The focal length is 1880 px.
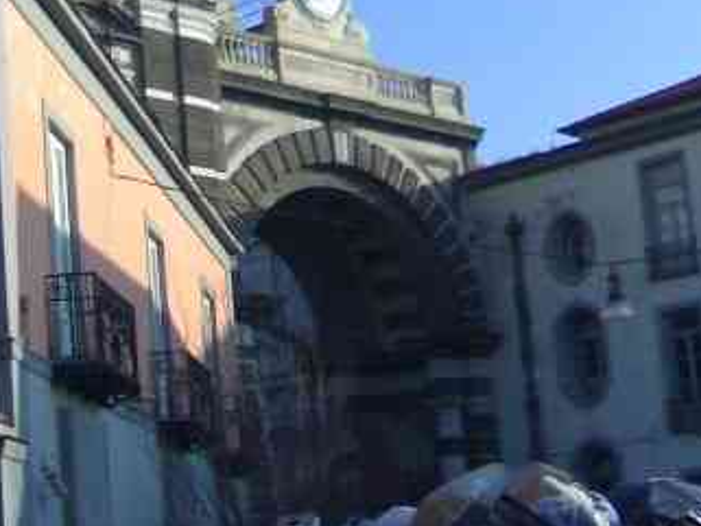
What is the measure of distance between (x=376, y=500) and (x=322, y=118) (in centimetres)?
777

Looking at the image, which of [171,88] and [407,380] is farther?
[407,380]

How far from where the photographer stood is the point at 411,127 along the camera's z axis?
4067 cm

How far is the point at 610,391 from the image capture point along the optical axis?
39.8 metres

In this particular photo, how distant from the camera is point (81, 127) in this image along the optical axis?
1928cm

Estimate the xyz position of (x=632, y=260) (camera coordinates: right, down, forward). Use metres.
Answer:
(5.77, -0.05, 39.42)

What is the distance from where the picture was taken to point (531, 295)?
41.1 meters

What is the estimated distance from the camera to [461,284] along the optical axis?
134ft

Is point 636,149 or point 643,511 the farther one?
point 636,149

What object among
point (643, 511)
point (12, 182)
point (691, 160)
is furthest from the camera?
point (691, 160)

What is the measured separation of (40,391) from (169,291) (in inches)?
284

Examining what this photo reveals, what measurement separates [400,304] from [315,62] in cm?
580

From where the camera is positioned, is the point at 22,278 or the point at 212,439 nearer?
the point at 22,278

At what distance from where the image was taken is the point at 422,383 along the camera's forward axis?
134 ft

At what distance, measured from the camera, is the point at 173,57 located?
3236 centimetres

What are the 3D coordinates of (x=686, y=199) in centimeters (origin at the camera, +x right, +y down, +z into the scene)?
(680, -129, 3899)

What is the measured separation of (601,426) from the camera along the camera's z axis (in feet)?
131

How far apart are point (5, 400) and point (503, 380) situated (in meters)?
26.7

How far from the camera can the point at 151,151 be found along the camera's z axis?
23286 mm

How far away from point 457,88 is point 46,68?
25.4 m

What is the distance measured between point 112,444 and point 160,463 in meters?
2.73

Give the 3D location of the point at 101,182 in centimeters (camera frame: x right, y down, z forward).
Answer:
(-266, -86, 2001)

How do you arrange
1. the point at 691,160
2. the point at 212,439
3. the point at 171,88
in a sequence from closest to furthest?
the point at 212,439
the point at 171,88
the point at 691,160
